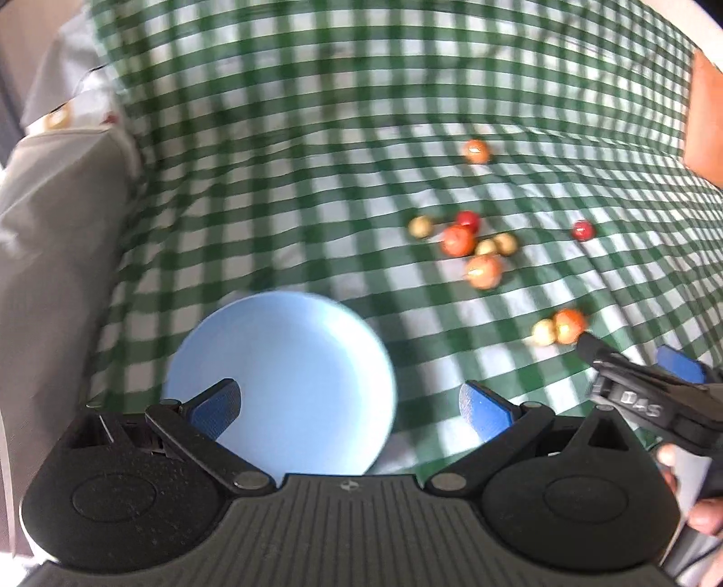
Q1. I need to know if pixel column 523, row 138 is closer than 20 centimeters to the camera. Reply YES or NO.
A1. NO

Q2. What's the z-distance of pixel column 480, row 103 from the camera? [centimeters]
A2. It's 51.3 centimeters away.

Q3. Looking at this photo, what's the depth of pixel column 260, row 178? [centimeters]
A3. Approximately 44.9 centimeters.

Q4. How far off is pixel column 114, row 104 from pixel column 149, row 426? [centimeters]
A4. approx 52.0 centimeters

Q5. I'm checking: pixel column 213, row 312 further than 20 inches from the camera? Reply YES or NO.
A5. NO

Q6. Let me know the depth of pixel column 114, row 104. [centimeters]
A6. 34.5 centimeters from the camera.

